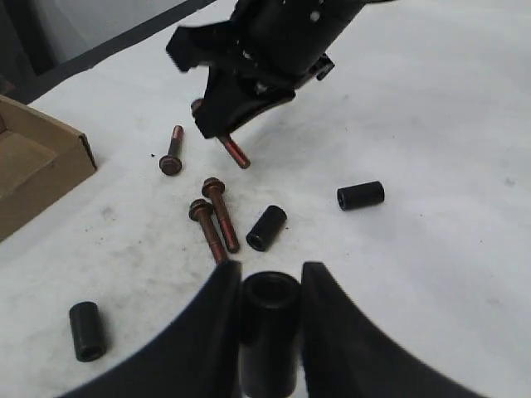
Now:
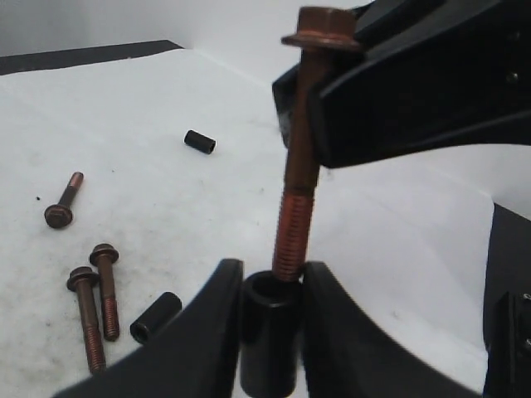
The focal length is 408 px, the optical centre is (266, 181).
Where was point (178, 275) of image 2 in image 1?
[280, 191]
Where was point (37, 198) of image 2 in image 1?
[152, 155]
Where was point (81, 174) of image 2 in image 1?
[180, 127]
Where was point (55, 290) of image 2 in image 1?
[182, 223]
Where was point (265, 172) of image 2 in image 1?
[348, 77]
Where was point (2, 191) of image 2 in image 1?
[124, 157]
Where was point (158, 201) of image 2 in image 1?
[249, 133]
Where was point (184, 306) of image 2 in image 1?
[290, 215]
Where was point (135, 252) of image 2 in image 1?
[239, 180]
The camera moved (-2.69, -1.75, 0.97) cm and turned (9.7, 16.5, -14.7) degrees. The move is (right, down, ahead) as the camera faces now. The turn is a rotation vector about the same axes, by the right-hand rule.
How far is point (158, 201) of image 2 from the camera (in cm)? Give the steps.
In image 1: (249, 133)
Lens distortion: small
Corrected for the turn = (249, 133) rotated by (-9.7, -16.5, 14.7) degrees = (133, 183)
Shift in x = 133 − 158 = -25 px
Pixels from centre = 133 − 266 = -133 px
Depth = (focal length × move right − pixels from centre × move ahead) ÷ shift = (408 × (-2.69) − (-133) × 0.97) ÷ (-25) = (-1097.52 − (-129.01)) ÷ (-25) = -968.51 ÷ (-25) = 38.7 cm
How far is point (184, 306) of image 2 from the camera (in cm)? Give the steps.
In image 1: (290, 215)
Lens distortion: small
Corrected for the turn = (290, 215) rotated by (-9.7, -16.5, 14.7) degrees = (151, 278)
Shift in x = 151 − 184 = -33 px
Pixels from centre = 151 − 266 = -115 px
Depth = (focal length × move right − pixels from centre × move ahead) ÷ shift = (408 × (-2.69) − (-115) × 0.97) ÷ (-33) = (-1097.52 − (-111.55)) ÷ (-33) = -985.97 ÷ (-33) = 29.9 cm
